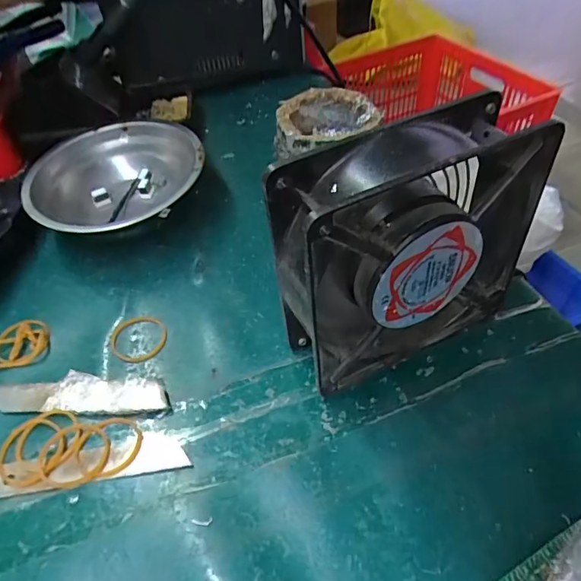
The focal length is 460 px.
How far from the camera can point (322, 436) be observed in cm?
22.9

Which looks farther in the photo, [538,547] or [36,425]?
[36,425]

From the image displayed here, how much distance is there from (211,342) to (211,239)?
90 millimetres

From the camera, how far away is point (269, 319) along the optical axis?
280 millimetres

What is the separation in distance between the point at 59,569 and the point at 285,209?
18.2 centimetres

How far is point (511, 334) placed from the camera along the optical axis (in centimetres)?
26.1

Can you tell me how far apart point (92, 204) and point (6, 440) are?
186 millimetres

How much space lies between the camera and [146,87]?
428 mm

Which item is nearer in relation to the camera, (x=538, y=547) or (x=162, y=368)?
(x=538, y=547)

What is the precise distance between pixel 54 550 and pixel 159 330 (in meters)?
0.12

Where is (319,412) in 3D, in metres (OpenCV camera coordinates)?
(0.015, 0.063, 0.238)

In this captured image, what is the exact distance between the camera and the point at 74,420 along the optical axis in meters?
0.24

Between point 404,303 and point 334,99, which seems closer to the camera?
point 404,303

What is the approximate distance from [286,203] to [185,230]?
0.547ft

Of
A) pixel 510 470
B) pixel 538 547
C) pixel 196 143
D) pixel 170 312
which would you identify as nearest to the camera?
pixel 538 547

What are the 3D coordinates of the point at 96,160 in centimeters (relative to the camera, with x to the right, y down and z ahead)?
(-15.3, -10.3, 36.4)

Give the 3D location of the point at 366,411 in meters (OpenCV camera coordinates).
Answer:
(0.039, 0.062, 0.237)

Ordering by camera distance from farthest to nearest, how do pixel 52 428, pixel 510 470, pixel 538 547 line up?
pixel 52 428 → pixel 510 470 → pixel 538 547

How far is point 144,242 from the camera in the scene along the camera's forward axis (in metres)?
0.33

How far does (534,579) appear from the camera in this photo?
0.599ft

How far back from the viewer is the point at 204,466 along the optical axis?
22.3 centimetres

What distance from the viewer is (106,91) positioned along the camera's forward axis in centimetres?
39.3

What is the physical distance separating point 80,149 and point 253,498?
28.9 cm
